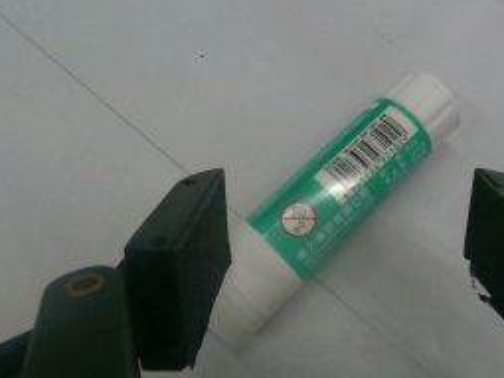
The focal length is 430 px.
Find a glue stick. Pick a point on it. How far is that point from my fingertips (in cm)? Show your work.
Where the fingertips would meet: at (343, 208), depth ~ 11.2 cm
Glue stick: at (285, 240), depth ~ 11.6 cm
Forward = object depth - fingertip depth = 11.6 - 11.2 = 0.4 cm
Right of the fingertips ~ -1.5 cm
Down from the fingertips ~ 0.9 cm
Total distance = sqrt(forward**2 + right**2 + down**2) = sqrt(0.4**2 + (-1.5)**2 + 0.9**2) = 1.8 cm
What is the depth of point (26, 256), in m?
0.142
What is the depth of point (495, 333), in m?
0.129
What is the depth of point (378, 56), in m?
0.162
